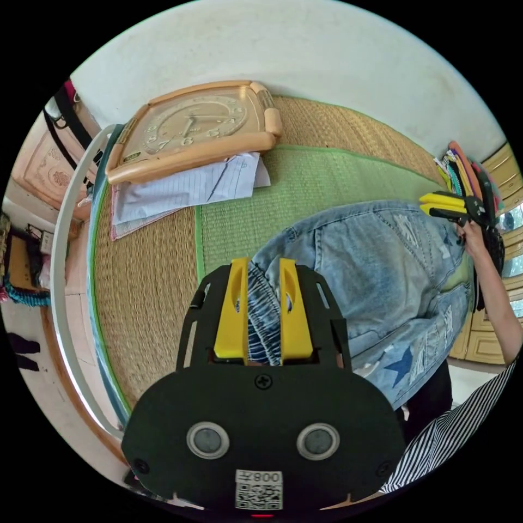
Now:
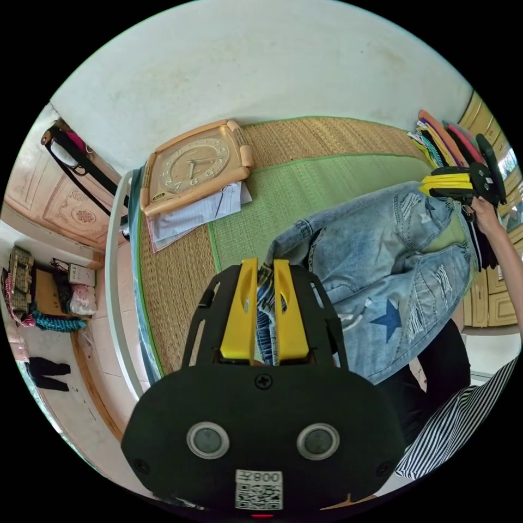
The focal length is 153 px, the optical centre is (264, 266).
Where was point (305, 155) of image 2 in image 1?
[343, 146]
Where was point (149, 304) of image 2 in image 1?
[102, 315]
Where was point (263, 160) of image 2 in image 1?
[291, 137]
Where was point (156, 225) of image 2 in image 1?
[121, 200]
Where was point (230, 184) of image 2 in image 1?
[241, 153]
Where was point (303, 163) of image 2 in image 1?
[341, 154]
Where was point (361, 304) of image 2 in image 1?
[382, 350]
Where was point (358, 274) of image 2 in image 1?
[387, 317]
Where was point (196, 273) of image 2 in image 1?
[167, 285]
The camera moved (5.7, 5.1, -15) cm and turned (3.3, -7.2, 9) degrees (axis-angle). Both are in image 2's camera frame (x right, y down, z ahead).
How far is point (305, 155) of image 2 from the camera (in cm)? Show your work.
In image 1: (343, 146)
Lens distortion: too large to triangulate
Estimated depth: about 45.9 cm
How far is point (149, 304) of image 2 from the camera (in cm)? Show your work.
In image 1: (102, 315)
Lens distortion: too large to triangulate
Estimated depth: about 38.6 cm
